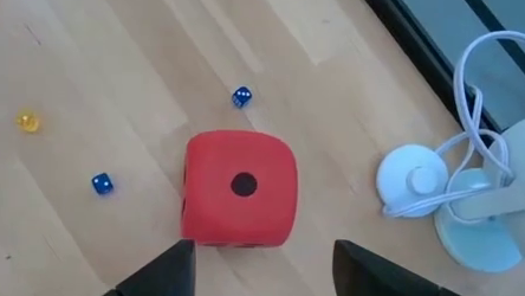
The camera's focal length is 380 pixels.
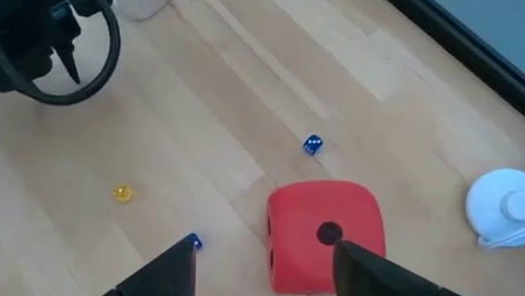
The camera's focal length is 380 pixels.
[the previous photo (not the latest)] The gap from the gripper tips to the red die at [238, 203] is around 0.155 meters.
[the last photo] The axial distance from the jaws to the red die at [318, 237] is 0.147 meters.
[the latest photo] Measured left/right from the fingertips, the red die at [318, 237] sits 0.050 meters right.
